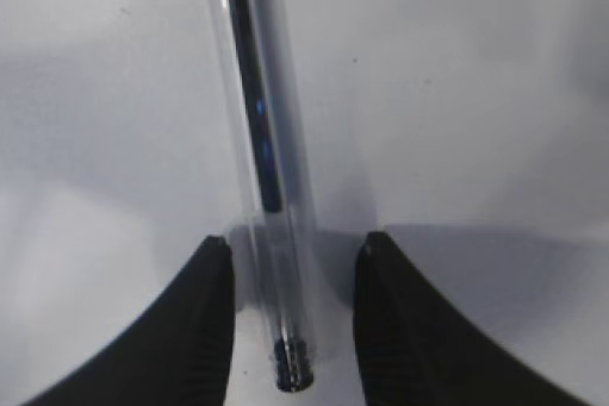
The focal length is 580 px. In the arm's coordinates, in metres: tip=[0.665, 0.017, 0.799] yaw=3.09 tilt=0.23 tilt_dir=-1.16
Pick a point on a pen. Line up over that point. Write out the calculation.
Pen: pixel (258, 122)
Going straight down, the gripper lands at: (291, 250)
Gap right in the image: about -0.007 m
Gap up in the image: about 0.027 m
Image right, in the arm's axes = (cos(yaw), sin(yaw)) = (cos(3.09), sin(3.09)) = (-0.999, 0.052)
Image up, in the arm's axes = (-sin(yaw), cos(yaw)) = (-0.052, -0.999)
Move = gap right * image right + gap up * image up = -0.007 * (-0.999, 0.052) + 0.027 * (-0.052, -0.999) = (0.006, -0.027) m
New position = tip + move = (0.665, 0.017) + (0.006, -0.027) = (0.671, -0.010) m
Distance to move = sqrt(0.006^2 + (-0.027)^2) = 0.028 m
Lined up already (within 0.02 m)? 0.028 >= 0.02, so no
